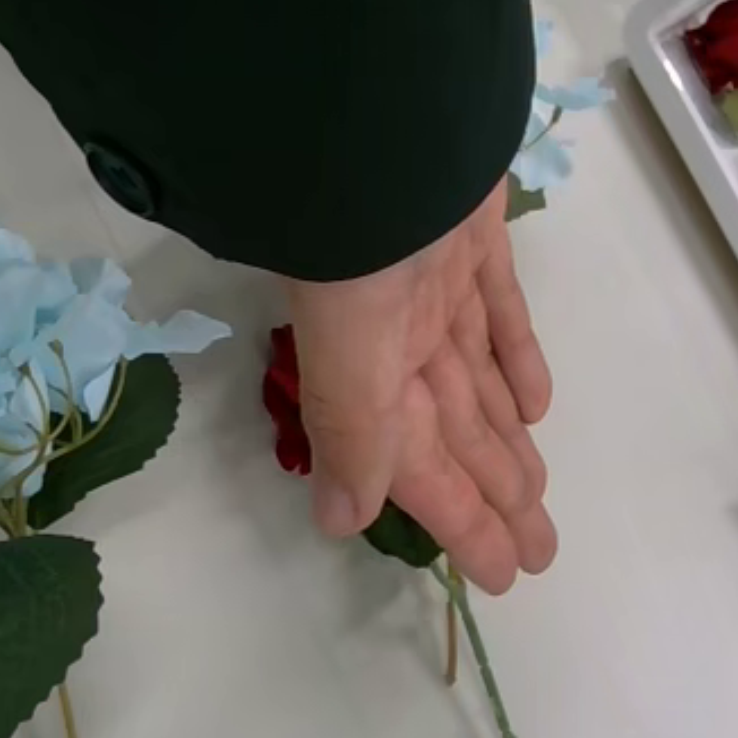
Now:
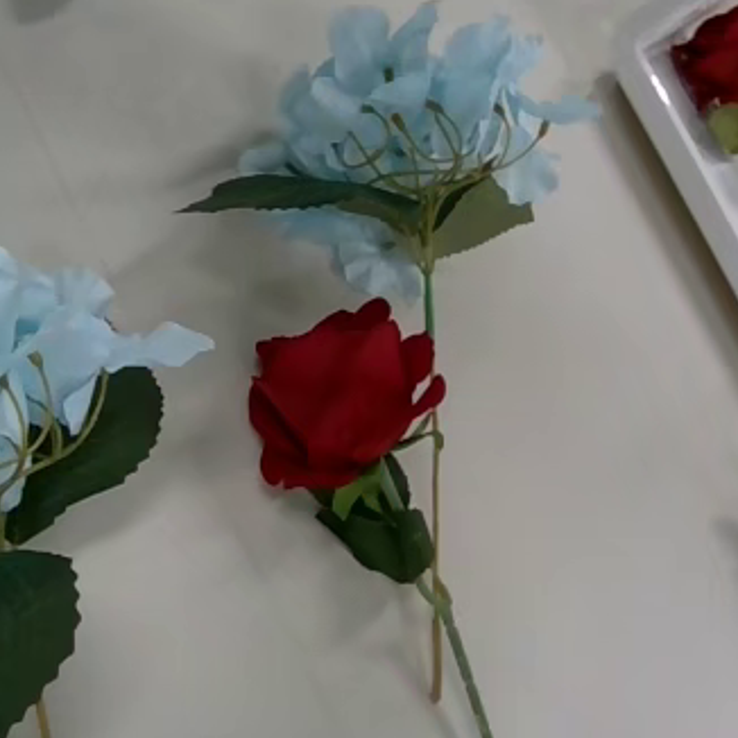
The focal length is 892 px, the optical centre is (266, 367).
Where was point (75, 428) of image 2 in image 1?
[95, 415]
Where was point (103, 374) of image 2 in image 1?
[121, 361]
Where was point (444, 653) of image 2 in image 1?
[459, 636]
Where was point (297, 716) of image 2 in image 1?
[314, 698]
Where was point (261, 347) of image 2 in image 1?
[275, 334]
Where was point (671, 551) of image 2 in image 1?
[684, 536]
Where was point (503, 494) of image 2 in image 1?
hidden
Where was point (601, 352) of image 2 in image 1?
[614, 337]
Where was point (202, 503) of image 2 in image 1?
[219, 489]
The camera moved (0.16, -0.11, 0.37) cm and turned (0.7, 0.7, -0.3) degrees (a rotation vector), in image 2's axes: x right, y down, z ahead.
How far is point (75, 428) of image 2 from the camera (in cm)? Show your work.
Same point in image 1: (95, 415)
Lens distortion: small
Without the rotation = (95, 415) rotated by (-0.7, -0.7, 0.3) degrees = (83, 425)
Shift in x = 83 - 75 = 8 px, too small to triangulate
Depth: about 29.1 cm
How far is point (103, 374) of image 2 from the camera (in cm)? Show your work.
Same point in image 1: (121, 361)
Lens distortion: small
Without the rotation = (121, 361) rotated by (-0.7, -0.7, 0.3) degrees = (110, 371)
Shift in x = 110 - 103 = 7 px, too small to triangulate
Depth: about 29.4 cm
